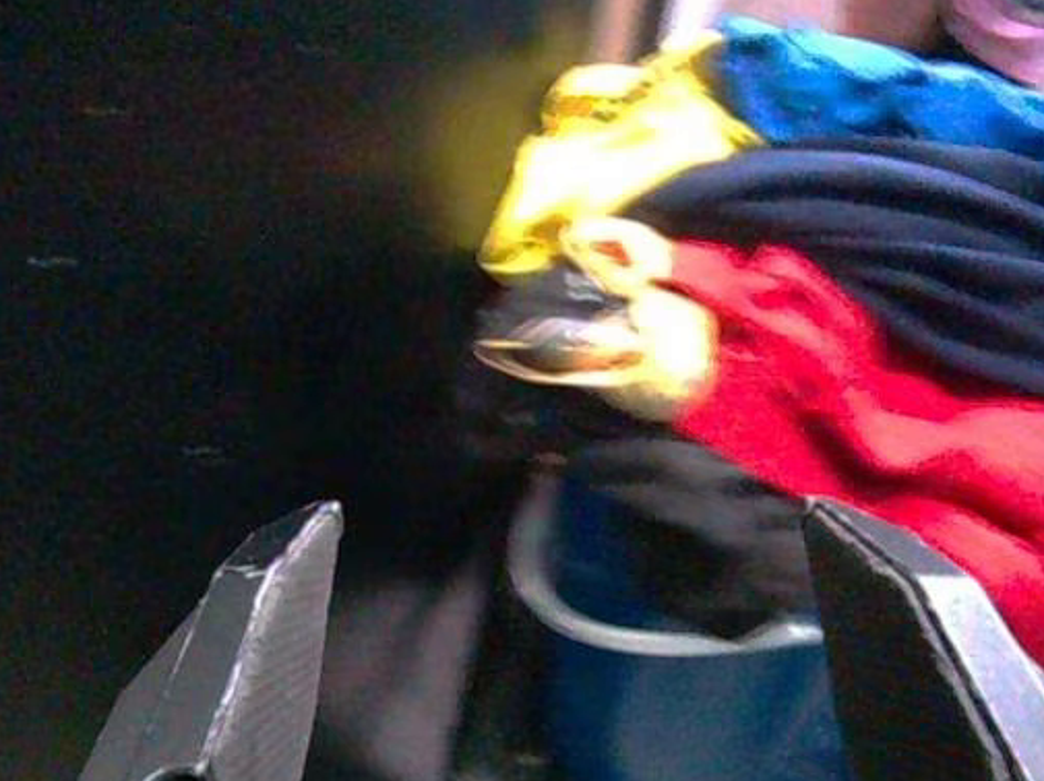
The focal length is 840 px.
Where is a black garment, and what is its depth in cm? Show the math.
Position in the image: (712, 538)
Endpoints: (653, 600), (730, 466)
Apparent size = √((730 - 653)² + (600 - 466)²) = 155 px
Actual size ≈ 6.0 cm
Depth = focal length × actual size / apparent size = 840 × 6.0 / 155 = 32.5 cm
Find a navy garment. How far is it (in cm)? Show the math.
Position in the image: (987, 279)
Endpoints: (874, 310), (930, 165)
Apparent size = √((930 - 874)² + (310 - 165)²) = 155 px
Actual size ≈ 7.8 cm
Depth = focal length × actual size / apparent size = 840 × 7.8 / 155 = 42.3 cm
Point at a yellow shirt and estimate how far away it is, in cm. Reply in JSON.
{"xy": [625, 127], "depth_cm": 54.9}
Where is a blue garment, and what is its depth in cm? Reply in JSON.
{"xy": [794, 83], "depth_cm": 50.0}
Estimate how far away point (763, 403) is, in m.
0.329
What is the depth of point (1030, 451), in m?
0.343
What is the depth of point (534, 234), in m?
0.497
